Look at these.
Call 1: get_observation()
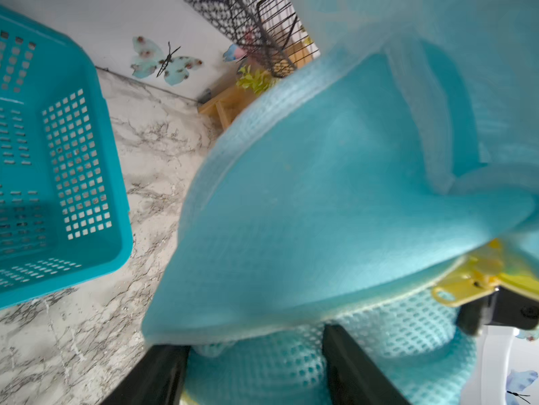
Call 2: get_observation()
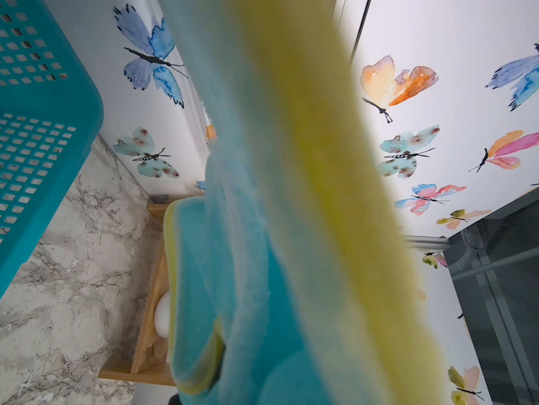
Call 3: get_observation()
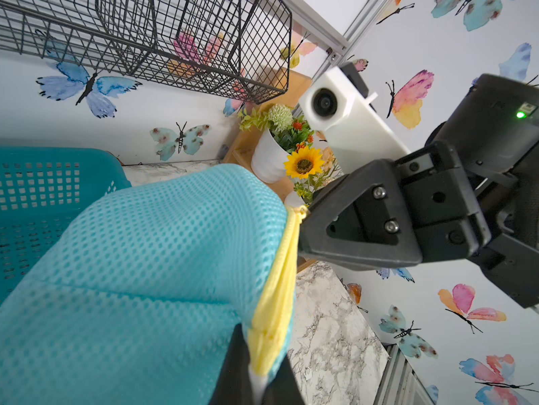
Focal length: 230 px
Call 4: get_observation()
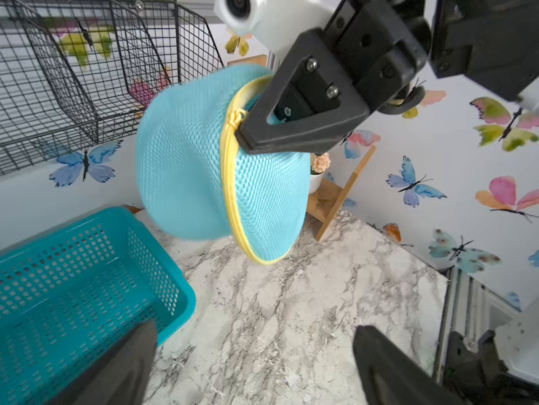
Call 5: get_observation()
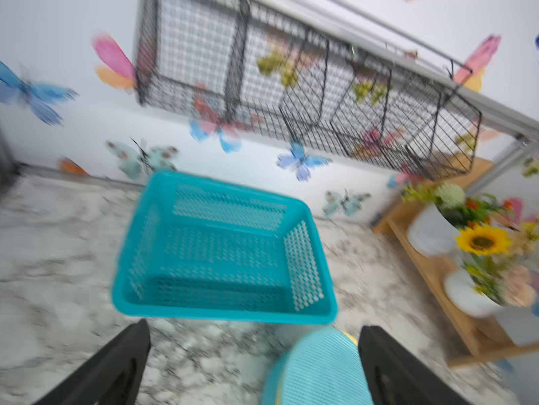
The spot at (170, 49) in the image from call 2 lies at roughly 317 millimeters from the camera.
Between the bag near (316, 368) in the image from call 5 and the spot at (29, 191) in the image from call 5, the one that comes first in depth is the bag near (316, 368) in the image from call 5.
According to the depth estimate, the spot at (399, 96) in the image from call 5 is 491 millimeters from the camera.
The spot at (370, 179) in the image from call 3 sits 137 millimeters from the camera.
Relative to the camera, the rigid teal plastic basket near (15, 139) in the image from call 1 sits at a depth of 263 millimeters.
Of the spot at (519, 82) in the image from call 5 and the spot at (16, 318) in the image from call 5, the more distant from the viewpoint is the spot at (519, 82) in the image from call 5.
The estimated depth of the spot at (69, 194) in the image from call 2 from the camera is 351 millimeters.
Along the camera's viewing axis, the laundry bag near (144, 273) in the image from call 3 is 89 millimeters out.
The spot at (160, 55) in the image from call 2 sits 322 millimeters from the camera.
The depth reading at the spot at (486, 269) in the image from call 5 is 485 millimeters.
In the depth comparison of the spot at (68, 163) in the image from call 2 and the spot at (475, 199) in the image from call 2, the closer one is the spot at (68, 163) in the image from call 2.
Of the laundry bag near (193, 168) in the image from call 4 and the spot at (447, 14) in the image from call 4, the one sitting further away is the spot at (447, 14) in the image from call 4.
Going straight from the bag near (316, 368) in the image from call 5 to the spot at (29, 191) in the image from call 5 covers 589 millimeters.
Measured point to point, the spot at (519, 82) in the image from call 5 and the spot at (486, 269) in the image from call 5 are 381 millimeters apart.
